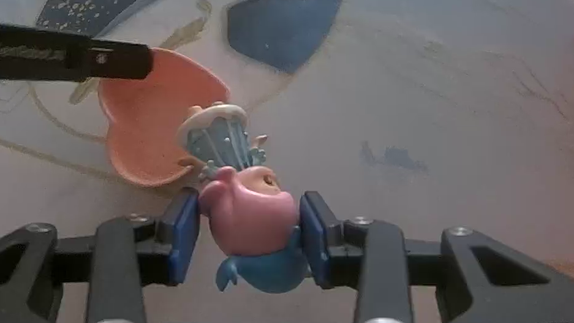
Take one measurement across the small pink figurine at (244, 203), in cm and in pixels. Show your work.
True span ≈ 6.0 cm
Endpoints: (215, 104), (271, 291)
Apparent span = sqrt((271 - 215)^2 + (291 - 104)^2) = 195 px
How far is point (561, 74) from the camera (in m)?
0.215
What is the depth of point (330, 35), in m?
0.266
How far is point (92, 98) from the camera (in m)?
0.282
